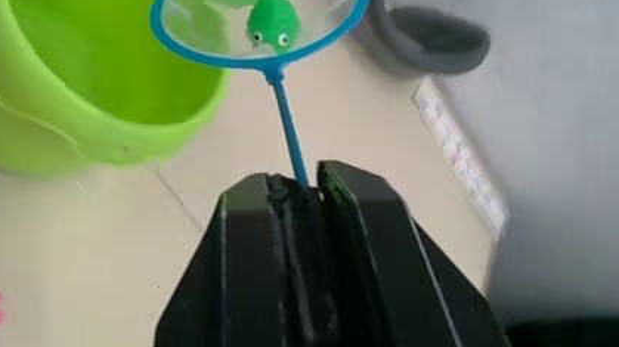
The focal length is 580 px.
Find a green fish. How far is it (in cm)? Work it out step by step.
Pixel: (272, 19)
Opposite edges: (249, 13), (297, 29)
Size in the image = √((297 - 249)² + (29 - 13)²) = 51 px
Actual size ≈ 1.7 cm
Depth = focal length · actual size / size in the image = 580 · 1.7 / 51 = 19.3 cm
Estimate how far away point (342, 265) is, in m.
0.07
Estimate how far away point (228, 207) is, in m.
0.07
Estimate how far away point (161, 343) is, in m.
0.06
